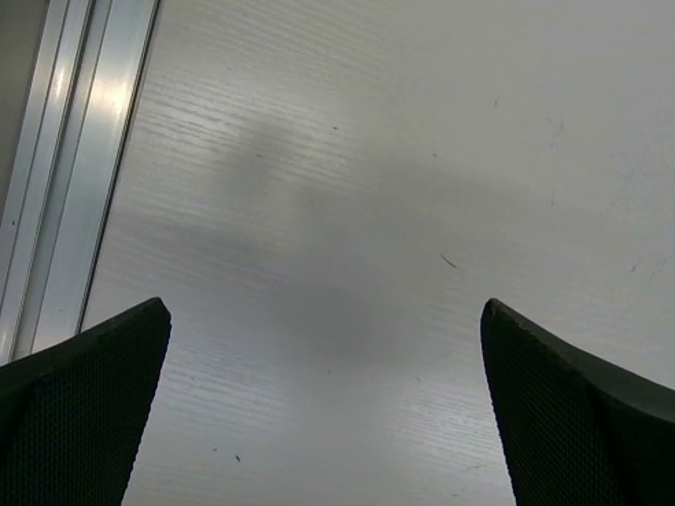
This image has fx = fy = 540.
**Depth reading at the spot at pixel column 413, row 254?
A: 10 cm B: 17 cm C: 48 cm D: 29 cm**
D

**How far does the metal rail located at column 76, row 133 sit from the spot at pixel column 413, row 254?
A: 18 cm B: 11 cm**
A

**Is the gap between the camera and the spot at pixel column 581, row 106 smaller than 10 cm?
A: Yes B: No**
B

